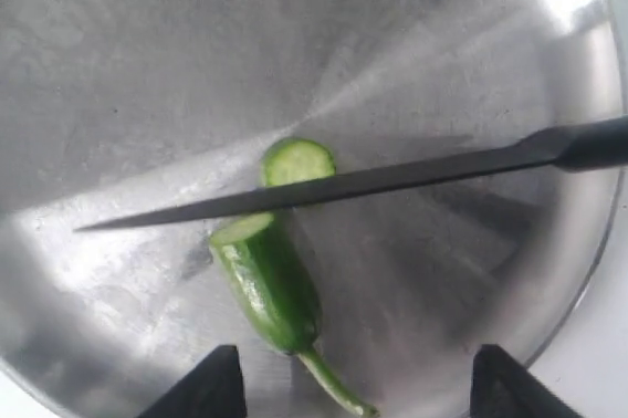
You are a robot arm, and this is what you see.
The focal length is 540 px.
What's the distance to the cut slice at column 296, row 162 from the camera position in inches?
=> It's about 7.8 inches away.
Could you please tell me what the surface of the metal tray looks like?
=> Shiny, with light scuffs and streaky reflections
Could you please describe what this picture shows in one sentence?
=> A dark knife is held over a small green cucumber with its end cut off, lying in a round, shiny metal tray, with two dark gripper fingertips at the bottom edge.
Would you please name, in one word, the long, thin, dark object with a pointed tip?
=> Knife
